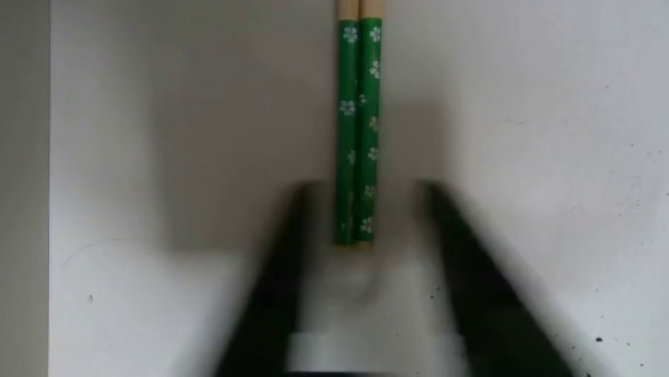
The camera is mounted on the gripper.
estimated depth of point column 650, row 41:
5.7 in
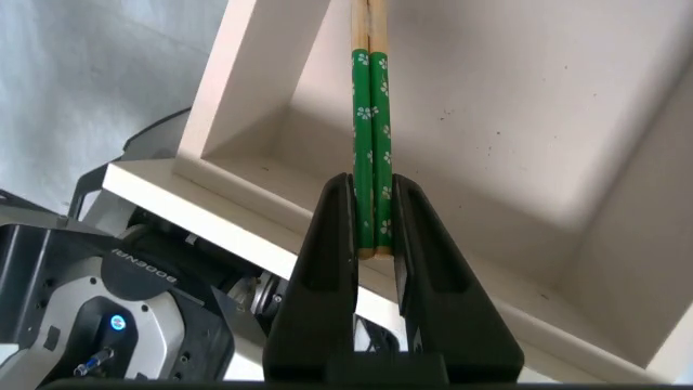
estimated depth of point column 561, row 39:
13.4 in
